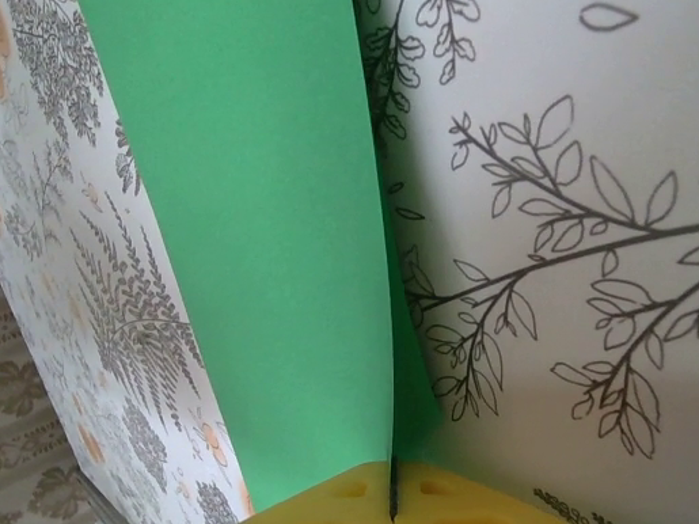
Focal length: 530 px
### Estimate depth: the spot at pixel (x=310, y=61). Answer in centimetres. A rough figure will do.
Roughly 9 centimetres

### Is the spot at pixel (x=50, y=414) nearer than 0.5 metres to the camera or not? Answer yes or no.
No

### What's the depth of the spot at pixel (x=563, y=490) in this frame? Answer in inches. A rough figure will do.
Roughly 3 inches

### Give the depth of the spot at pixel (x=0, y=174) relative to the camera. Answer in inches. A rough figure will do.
Roughly 13 inches

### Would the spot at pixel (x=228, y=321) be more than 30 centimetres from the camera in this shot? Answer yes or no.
No

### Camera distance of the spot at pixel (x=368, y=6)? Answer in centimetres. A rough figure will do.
Roughly 7 centimetres

